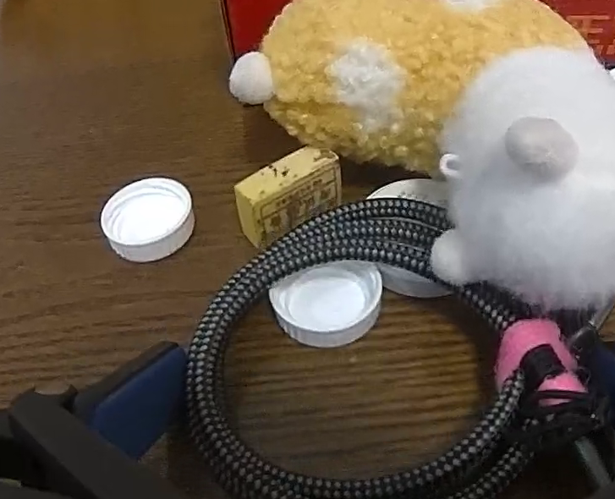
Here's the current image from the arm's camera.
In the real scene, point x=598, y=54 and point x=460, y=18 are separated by 10 centimetres, point to point.
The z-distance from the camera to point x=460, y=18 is 16 centimetres.
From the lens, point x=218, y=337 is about 15 centimetres away.
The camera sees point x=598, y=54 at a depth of 23 centimetres.
